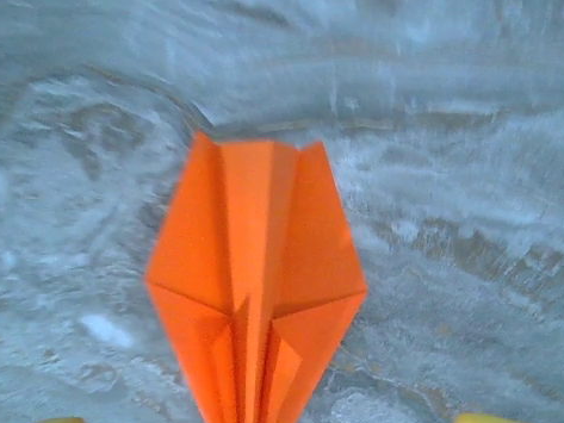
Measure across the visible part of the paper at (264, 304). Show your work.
True size ≈ 11.2 cm
Edges: (167, 335), (362, 275)
Size in the image = √((362 − 167)² + (335 − 275)²) = 204 px
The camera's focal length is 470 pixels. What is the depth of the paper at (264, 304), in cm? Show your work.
Depth = focal length × true size / size in the image = 470 × 11.2 / 204 = 25.8 cm
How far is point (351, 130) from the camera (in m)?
0.298
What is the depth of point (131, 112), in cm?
28.9
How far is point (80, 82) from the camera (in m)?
0.290
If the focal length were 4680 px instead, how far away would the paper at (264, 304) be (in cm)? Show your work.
Depth = focal length × true size / size in the image = 4680 × 11.2 / 204 = 256.9 cm
